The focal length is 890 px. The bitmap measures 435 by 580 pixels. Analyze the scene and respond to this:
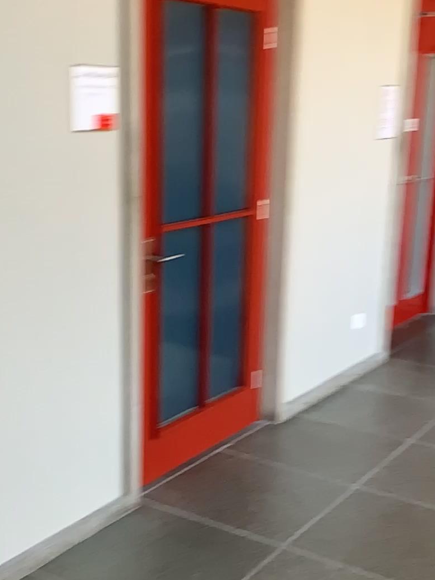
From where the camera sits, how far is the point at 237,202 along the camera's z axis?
4.41 metres

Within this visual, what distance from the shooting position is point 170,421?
3.92 m

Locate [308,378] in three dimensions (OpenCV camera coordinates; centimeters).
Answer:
(50, 48, 485)

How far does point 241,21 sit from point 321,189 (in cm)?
99

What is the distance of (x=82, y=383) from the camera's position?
323 cm

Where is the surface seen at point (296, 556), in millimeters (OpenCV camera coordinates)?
(290, 972, 3235)

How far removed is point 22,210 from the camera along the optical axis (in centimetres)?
285

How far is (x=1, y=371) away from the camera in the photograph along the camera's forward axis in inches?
112

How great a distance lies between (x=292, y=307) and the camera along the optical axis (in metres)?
4.61

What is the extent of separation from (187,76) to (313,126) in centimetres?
99

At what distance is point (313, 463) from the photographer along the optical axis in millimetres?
4100

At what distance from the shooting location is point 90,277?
10.5ft

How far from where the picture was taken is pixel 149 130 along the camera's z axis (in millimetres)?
3414

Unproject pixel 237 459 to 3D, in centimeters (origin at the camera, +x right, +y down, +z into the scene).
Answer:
(9, 78, 409)
